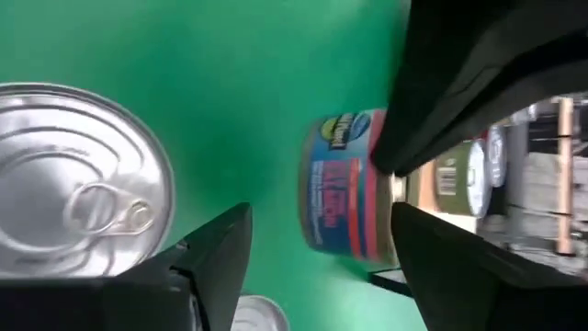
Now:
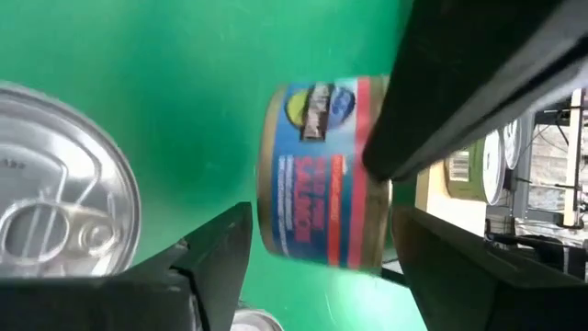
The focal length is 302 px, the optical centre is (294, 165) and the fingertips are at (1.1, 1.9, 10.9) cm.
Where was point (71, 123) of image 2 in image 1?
[123, 121]
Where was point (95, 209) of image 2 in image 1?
[138, 192]
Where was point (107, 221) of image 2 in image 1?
[147, 203]
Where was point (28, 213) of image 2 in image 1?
[88, 192]
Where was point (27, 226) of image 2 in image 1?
[86, 203]
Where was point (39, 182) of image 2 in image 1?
[98, 167]
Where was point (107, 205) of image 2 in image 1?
[148, 190]
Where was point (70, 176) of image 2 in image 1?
[121, 164]
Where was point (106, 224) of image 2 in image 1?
[146, 206]
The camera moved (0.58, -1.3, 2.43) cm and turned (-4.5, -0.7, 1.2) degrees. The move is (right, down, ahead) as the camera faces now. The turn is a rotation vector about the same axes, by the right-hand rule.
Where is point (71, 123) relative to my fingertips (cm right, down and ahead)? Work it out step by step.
In image 1: (123, 121)
Lens distortion: small
Corrected for the turn = (123, 121) rotated by (4.5, 0.7, -1.2) degrees = (124, 100)
Shift in x = 124 - 71 = 53 px
Pixels from centre = 124 - 294 = -170 px
Depth = (focal length · move right - pixels from centre · move ahead) / shift = (302 · 0.58 - (-170) · 2.43) / 53 = (175.16 - (-413.1)) / 53 = 588.26 / 53 = 11.1 cm
Right of the camera = (x - centre x) · depth / focal length = (71 - 294) · 11.1 / 302 = -8.2 cm
Down from the camera = (y - centre y) · depth / focal length = (123 - 165) · 11.1 / 302 = -1.5 cm
From the fingertips = (right, down, depth) - fingertips = (-8.2, -1.5, 11.1) - (1.1, 1.9, 10.9) = (-9.3, -3.4, 0.2) cm
Between the fingers? no
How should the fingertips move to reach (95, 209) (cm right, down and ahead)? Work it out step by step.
In image 1: (138, 192)
Lens distortion: small
Corrected for the turn = (138, 192) rotated by (4.5, 0.7, -1.2) degrees = (144, 171)
Shift in x = 144 - 95 = 49 px
Pixels from centre = 144 - 294 = -150 px
Depth = (focal length · move right - pixels from centre · move ahead) / shift = (302 · 0.58 - (-150) · 2.43) / 49 = (175.16 - (-364.5)) / 49 = 539.66 / 49 = 11.0 cm
Right of the camera = (x - centre x) · depth / focal length = (95 - 294) · 11.0 / 302 = -7.2 cm
Down from the camera = (y - centre y) · depth / focal length = (209 - 165) · 11.0 / 302 = 1.6 cm
From the fingertips = (right, down, depth) - fingertips = (-7.2, 1.6, 11.0) - (1.1, 1.9, 10.9) = (-8.3, -0.3, 0.1) cm
Between the fingers? no
